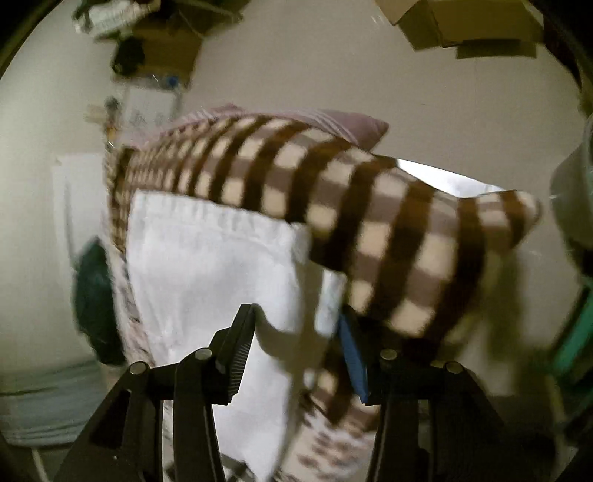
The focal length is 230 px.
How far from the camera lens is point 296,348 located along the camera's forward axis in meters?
0.114

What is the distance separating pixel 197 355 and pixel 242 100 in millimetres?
1044

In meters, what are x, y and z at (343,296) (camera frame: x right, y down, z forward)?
(0.022, 0.021, 0.105)

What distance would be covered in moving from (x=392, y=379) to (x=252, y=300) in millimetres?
84

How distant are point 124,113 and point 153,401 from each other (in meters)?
1.636

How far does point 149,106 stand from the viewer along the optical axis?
3.429ft

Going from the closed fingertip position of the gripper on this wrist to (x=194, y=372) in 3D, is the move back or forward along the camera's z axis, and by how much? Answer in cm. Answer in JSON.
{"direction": "back", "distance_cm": 6.3}

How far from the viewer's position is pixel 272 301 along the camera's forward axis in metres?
0.115

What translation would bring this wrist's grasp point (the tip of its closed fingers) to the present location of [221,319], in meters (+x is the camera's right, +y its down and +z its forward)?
(-0.051, 0.009, 0.013)

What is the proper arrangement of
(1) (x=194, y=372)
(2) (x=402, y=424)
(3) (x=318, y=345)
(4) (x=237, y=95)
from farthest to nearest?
(4) (x=237, y=95) > (3) (x=318, y=345) > (1) (x=194, y=372) > (2) (x=402, y=424)

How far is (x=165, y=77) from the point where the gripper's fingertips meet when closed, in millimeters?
1714

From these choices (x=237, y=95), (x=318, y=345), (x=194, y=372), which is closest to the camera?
(x=194, y=372)

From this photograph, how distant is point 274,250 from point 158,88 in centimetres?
165.6

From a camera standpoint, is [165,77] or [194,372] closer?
[194,372]

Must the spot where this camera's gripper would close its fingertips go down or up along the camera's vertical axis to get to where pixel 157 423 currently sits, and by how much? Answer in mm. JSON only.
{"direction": "down", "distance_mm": 20}

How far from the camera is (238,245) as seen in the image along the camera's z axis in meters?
0.127

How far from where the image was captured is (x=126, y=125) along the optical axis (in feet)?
3.232

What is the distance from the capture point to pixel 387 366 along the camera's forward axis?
0.070 m

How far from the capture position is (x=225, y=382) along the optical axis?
0.225 feet

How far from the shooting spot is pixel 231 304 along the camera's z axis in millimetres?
136

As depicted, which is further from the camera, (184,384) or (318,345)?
(318,345)

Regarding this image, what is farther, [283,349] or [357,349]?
[283,349]

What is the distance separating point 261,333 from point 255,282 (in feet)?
0.096

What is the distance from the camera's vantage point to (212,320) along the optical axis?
14.9 centimetres

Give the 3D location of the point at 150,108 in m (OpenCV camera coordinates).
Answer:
(-0.956, -0.937, 1.053)

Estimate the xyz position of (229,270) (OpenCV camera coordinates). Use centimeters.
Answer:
(-3.9, 1.2, 13.2)

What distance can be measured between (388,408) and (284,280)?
0.073 m
